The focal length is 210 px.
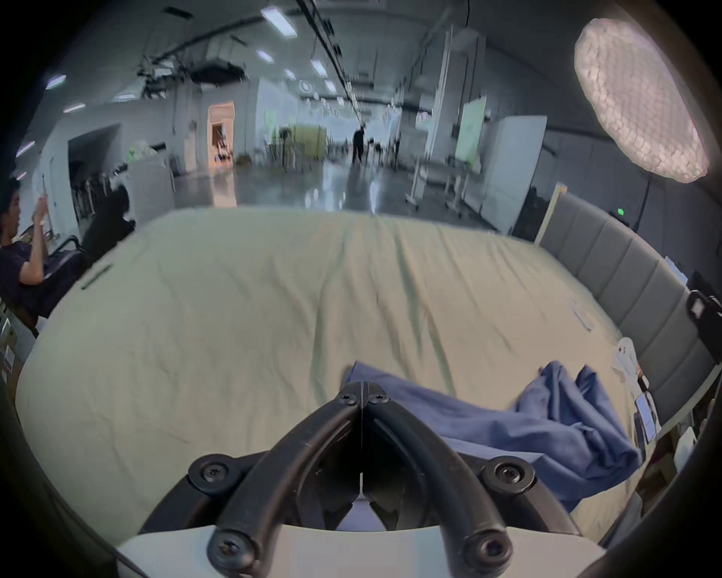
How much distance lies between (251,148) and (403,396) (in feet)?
23.00

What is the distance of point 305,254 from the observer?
506 millimetres

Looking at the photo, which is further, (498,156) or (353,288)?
(498,156)

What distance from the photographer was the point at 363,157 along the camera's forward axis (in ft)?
18.30

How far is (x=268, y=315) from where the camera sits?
13.32 inches

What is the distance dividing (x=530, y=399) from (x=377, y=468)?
330mm

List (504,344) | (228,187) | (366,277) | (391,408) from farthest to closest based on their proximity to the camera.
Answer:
1. (228,187)
2. (366,277)
3. (504,344)
4. (391,408)

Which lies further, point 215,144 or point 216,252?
point 215,144

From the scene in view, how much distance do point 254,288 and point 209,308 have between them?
9.6 cm

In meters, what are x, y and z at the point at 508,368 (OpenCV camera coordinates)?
(0.257, 0.138, 0.301)

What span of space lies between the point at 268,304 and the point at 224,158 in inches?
288.45

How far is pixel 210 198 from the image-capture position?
2.64m

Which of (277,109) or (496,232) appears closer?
(496,232)

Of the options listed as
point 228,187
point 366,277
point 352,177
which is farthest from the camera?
point 352,177

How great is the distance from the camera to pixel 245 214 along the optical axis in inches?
27.93

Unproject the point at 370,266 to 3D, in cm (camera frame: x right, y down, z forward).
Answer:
(2.2, -5.4, 49.7)

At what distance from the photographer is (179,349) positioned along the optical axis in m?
0.25

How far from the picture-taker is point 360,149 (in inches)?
213.58

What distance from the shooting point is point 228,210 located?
75.0 centimetres

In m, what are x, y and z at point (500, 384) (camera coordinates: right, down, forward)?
(0.225, 0.152, 0.277)

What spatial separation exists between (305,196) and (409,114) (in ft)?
16.00

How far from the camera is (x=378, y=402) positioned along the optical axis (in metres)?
0.08

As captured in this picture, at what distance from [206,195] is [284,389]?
4.02m
